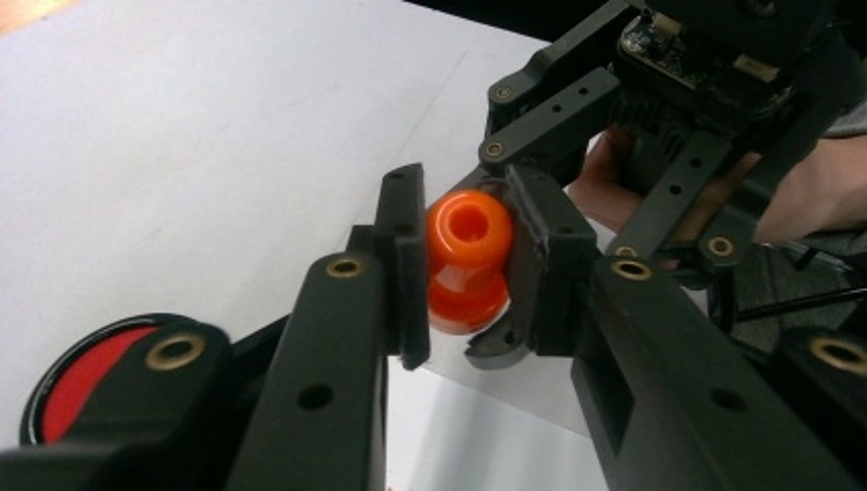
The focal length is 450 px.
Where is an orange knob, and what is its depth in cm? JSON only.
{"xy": [467, 217], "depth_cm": 10.2}
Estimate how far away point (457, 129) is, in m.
0.314
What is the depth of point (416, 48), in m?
0.378
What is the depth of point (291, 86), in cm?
31.8
